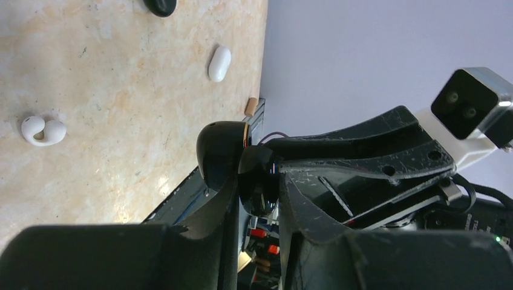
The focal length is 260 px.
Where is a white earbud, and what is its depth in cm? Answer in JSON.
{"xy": [32, 125], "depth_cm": 18.6}
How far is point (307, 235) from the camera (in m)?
0.065
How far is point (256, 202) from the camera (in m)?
0.129
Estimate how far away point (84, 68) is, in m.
0.226
